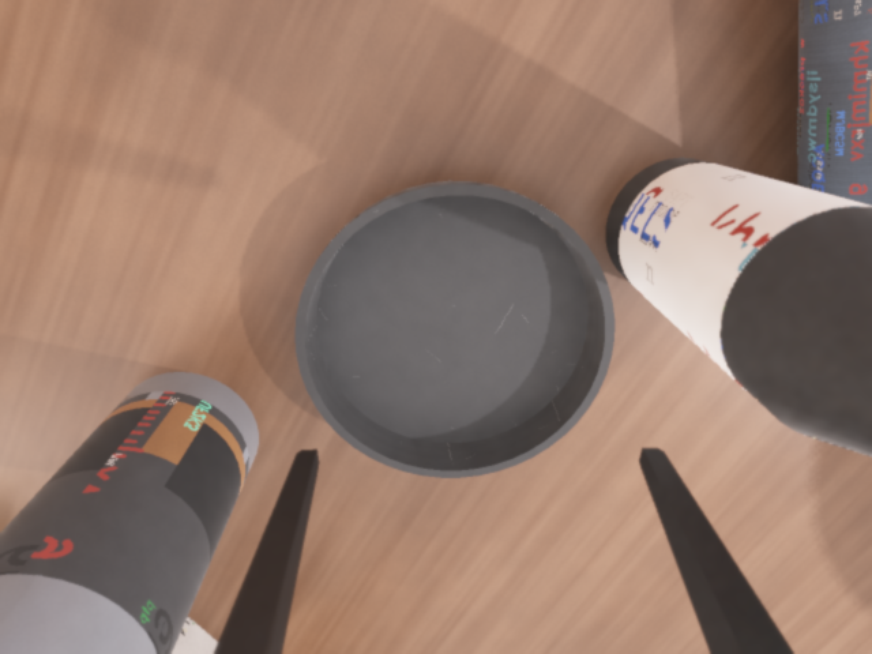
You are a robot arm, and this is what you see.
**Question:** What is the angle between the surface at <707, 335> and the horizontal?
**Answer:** 90°.

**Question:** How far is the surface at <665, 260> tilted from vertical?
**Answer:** 0°.

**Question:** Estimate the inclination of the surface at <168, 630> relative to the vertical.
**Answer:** 0°.

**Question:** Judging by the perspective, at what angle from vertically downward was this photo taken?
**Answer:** 23°.

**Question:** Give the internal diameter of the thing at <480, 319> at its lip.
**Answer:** 3.9 in.

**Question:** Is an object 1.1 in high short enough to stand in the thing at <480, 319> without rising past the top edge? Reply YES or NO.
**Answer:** NO.

